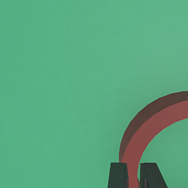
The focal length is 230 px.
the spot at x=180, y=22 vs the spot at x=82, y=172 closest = The spot at x=180, y=22.
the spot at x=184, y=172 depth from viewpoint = 16.3 centimeters.
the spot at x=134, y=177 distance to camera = 14.1 centimeters.
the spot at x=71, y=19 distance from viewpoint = 14.8 centimeters.
